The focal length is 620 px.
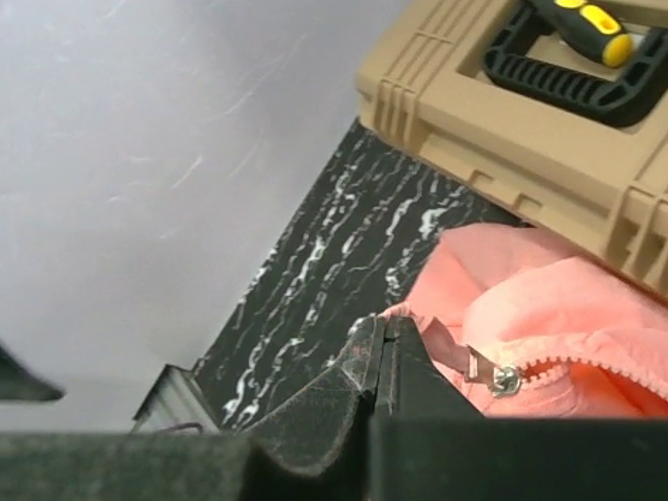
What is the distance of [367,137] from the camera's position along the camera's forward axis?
2.873 ft

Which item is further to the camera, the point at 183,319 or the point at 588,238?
the point at 183,319

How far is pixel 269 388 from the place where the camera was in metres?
0.783

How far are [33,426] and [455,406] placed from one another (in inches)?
36.75

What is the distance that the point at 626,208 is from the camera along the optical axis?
0.301 meters

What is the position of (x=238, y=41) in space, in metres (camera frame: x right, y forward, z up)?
(-0.126, 0.859, 0.283)

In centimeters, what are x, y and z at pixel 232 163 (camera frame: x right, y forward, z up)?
(-14.2, 91.2, 12.5)

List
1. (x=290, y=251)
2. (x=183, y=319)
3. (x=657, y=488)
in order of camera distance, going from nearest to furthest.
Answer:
(x=657, y=488), (x=290, y=251), (x=183, y=319)

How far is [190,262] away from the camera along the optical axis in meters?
0.928

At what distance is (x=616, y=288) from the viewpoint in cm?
33.1

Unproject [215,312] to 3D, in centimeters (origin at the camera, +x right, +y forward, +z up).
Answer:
(-17.4, 95.5, -9.3)

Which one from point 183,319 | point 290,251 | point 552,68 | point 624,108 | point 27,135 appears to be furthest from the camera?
point 183,319

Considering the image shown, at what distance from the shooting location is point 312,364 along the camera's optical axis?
0.749 m

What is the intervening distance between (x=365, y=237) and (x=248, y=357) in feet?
0.760

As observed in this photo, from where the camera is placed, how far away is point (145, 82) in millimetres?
818

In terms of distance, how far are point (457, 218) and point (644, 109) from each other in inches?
14.21

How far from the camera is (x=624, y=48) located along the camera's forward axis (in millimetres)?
345

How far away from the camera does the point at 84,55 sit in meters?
0.777

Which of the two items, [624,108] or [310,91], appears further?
[310,91]

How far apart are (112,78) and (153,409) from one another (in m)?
0.477

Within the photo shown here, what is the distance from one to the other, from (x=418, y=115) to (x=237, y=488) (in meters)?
0.450

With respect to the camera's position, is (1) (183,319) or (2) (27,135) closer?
(2) (27,135)

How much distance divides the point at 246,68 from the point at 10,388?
0.649 meters
